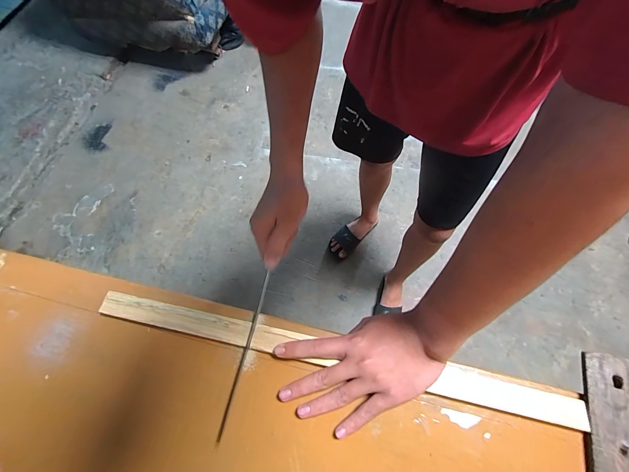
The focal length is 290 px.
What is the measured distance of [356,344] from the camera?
0.335 meters

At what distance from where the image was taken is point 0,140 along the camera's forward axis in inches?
59.82

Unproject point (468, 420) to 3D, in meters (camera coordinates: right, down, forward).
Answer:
(0.175, 0.209, 0.331)

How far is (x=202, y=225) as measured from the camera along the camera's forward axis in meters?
1.322

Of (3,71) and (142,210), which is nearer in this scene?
(142,210)

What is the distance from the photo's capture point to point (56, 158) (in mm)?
1513

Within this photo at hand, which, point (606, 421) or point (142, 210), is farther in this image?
point (142, 210)

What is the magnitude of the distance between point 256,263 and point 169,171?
0.688m

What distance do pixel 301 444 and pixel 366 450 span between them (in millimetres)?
73

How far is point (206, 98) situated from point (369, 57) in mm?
1377

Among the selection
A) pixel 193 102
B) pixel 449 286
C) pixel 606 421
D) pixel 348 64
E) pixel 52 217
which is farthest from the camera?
pixel 193 102

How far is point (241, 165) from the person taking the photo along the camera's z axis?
56.88 inches

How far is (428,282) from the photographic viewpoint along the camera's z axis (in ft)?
3.801

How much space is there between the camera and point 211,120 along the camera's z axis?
61.34 inches

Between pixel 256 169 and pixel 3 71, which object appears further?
pixel 3 71

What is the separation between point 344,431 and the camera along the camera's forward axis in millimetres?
324

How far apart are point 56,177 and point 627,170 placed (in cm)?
198.5

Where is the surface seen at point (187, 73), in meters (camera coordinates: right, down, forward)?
(-0.749, -0.956, 1.719)

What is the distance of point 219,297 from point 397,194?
35.60 inches

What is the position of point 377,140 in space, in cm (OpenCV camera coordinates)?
(15.4, -23.2, 70.9)

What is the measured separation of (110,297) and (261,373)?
0.747 ft

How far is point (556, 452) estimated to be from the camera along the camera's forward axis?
0.320 meters

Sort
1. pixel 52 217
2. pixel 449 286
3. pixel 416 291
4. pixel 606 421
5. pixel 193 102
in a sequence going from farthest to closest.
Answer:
pixel 193 102, pixel 52 217, pixel 416 291, pixel 606 421, pixel 449 286
